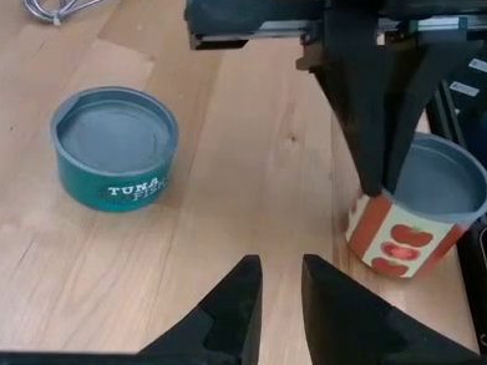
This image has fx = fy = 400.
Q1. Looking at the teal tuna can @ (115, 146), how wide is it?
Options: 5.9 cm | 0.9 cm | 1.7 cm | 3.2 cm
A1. 5.9 cm

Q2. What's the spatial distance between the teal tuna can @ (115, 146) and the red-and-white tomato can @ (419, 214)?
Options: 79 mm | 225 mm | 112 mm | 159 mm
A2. 159 mm

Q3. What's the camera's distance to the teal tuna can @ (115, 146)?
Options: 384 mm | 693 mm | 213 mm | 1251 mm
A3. 213 mm

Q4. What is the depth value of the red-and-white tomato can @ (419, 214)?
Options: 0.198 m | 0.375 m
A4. 0.198 m

